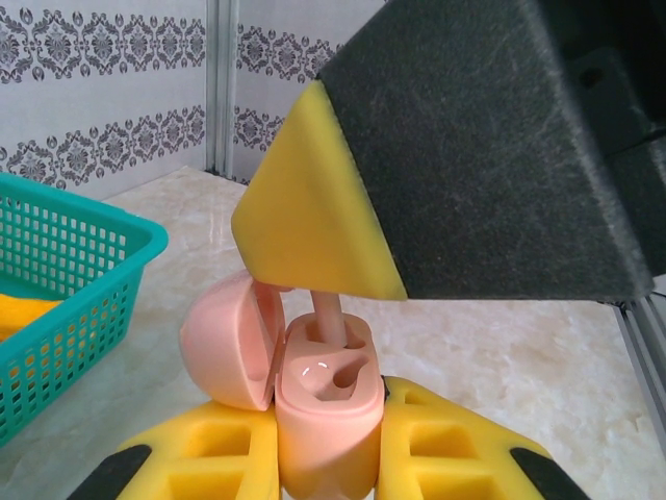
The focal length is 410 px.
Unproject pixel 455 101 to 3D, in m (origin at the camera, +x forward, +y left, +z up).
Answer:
(0.053, -0.017, 0.020)

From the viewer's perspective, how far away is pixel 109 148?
1.870 ft

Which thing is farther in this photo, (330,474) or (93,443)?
(93,443)

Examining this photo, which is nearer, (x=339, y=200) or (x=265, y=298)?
(x=339, y=200)

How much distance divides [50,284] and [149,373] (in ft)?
0.465

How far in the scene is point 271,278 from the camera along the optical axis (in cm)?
7.8

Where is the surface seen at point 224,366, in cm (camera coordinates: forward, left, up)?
(6.9, 1.7, -1.9)

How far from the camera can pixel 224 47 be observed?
0.679 metres

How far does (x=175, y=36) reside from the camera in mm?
612

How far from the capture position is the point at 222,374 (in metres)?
0.069

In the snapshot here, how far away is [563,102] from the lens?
0.048 m

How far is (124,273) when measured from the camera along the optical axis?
11.37 inches

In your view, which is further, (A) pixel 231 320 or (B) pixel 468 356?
(B) pixel 468 356

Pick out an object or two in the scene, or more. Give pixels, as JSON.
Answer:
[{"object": "open case", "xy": [321, 401]}]

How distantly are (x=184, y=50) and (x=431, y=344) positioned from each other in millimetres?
570

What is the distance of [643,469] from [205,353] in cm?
42.5

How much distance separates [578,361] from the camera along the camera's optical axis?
0.442m

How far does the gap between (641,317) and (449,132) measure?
0.651 meters
